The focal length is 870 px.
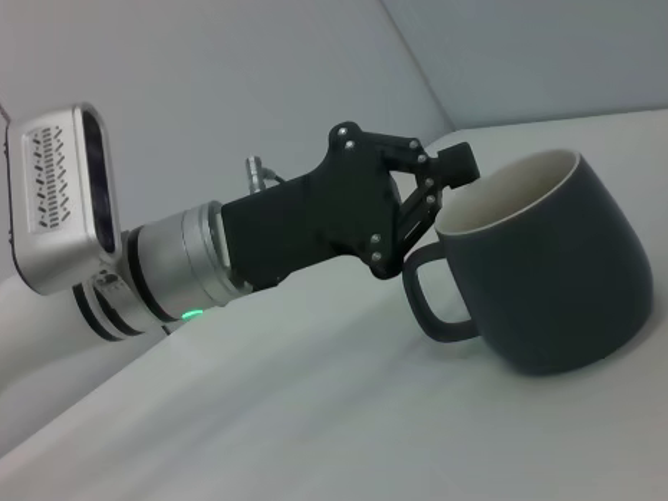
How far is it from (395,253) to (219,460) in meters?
0.19

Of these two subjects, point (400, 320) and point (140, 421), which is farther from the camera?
point (140, 421)

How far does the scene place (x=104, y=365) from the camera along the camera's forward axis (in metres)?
0.83

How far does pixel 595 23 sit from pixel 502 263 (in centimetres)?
31.9

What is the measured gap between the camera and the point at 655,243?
490mm

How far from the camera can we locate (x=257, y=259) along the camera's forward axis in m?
0.47

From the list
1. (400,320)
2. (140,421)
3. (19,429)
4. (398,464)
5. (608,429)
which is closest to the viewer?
(608,429)

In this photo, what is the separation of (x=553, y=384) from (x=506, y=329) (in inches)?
1.38

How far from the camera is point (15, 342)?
501mm

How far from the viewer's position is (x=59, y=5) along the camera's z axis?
2.556 feet

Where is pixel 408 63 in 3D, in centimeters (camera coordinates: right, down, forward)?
(7.8, -19.6, 90.8)

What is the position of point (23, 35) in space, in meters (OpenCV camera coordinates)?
(-0.266, -0.186, 0.771)

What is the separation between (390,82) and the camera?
91.1 cm

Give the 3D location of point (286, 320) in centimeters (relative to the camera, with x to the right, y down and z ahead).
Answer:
(-3.8, 5.7, 70.8)

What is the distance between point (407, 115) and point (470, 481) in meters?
0.59

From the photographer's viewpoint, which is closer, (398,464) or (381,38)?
(398,464)

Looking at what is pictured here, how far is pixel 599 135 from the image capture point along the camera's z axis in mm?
686

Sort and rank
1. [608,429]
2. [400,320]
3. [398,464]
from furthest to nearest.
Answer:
[400,320] → [398,464] → [608,429]

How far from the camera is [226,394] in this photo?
2.106ft

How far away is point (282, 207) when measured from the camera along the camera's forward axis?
1.545 ft

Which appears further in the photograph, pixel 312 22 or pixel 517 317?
pixel 312 22

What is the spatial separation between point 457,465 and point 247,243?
16.3 centimetres
